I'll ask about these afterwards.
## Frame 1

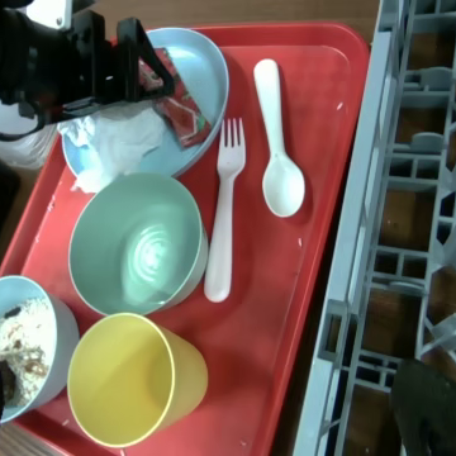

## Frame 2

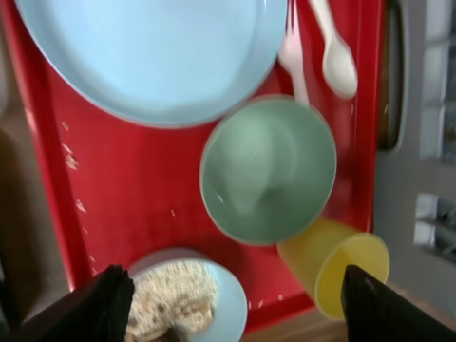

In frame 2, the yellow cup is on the right.
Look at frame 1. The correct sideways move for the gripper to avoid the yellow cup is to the right.
